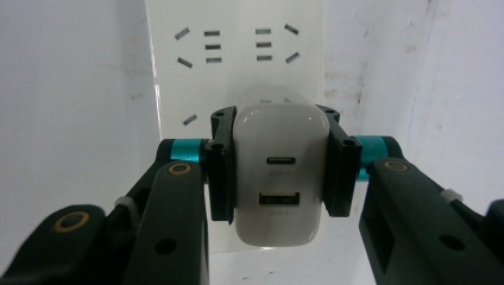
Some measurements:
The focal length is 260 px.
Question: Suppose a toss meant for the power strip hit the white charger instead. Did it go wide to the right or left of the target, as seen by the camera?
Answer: Right

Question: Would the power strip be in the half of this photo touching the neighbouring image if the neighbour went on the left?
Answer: Yes

